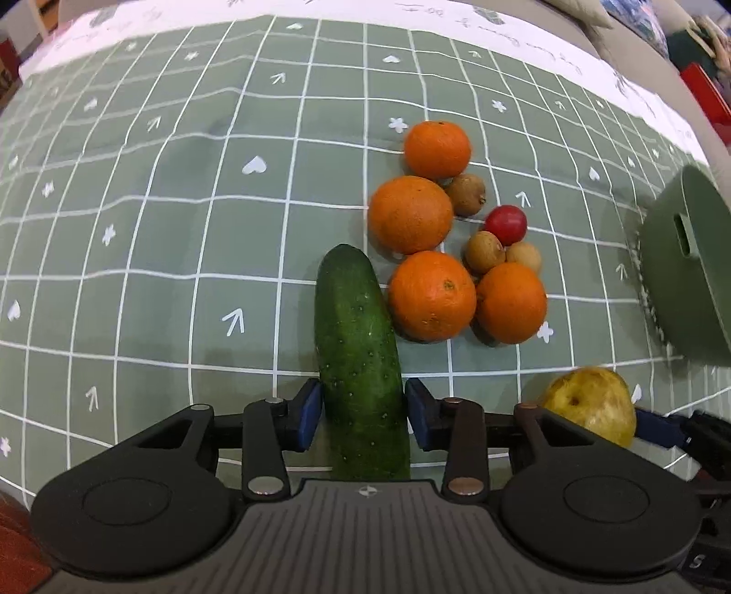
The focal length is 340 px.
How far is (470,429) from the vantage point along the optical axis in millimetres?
84

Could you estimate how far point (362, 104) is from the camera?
0.227 m

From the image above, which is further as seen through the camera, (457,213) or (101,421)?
(457,213)

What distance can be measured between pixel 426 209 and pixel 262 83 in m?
0.177

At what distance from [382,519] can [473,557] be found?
0.018m

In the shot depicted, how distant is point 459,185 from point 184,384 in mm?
197

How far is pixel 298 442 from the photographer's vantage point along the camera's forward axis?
0.097 m

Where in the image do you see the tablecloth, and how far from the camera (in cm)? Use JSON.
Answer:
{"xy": [137, 229], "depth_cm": 17.1}

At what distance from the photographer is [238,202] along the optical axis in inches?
7.40

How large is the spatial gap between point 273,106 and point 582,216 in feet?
0.850

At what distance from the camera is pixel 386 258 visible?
19.7 cm

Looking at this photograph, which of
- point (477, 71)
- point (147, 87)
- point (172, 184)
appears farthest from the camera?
point (477, 71)

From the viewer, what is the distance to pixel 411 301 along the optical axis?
0.161 meters

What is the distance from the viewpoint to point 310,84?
22.6 centimetres

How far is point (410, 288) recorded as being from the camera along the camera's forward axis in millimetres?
161

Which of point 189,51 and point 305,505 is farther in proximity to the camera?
point 189,51

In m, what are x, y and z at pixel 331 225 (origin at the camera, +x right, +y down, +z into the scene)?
(-0.021, -0.047, 0.196)

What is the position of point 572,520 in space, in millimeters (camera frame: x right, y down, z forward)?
(37, 39, 44)
